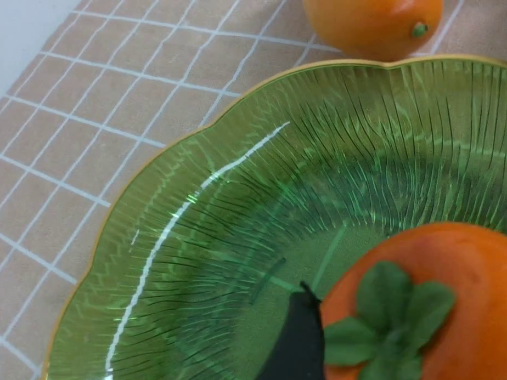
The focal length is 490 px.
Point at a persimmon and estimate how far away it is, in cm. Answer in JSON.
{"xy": [378, 29], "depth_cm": 23.7}
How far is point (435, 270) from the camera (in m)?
0.128
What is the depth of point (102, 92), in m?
0.399
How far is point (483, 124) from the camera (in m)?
0.203
